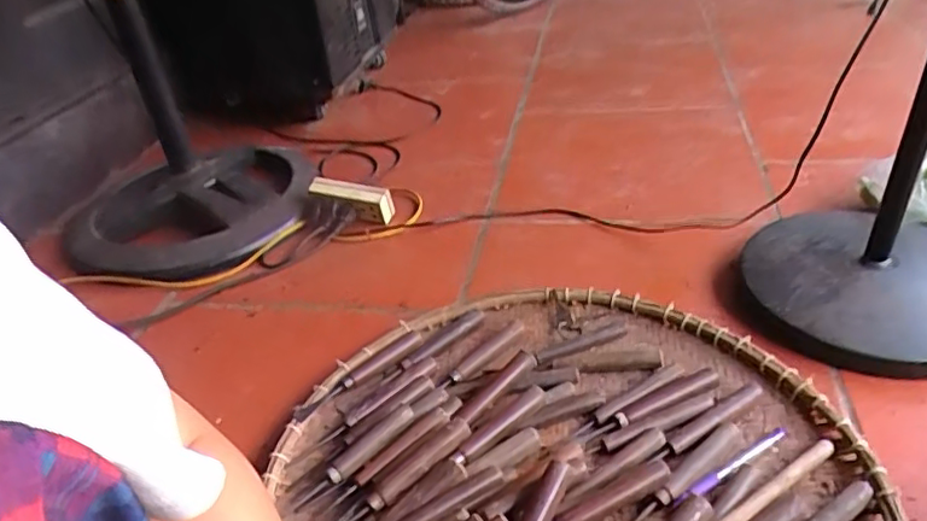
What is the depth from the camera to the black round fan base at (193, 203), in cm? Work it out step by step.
Opposite edges: (62, 248), (313, 179)
Real span parallel to the image plane ≈ 41.4 cm
Span in pixels = √((313 - 62)² + (248 - 179)²) = 260 px
Focal length ≈ 680 px
Depth = focal length · real span / span in pixels = 680 · 41.4 / 260 = 108.3 cm
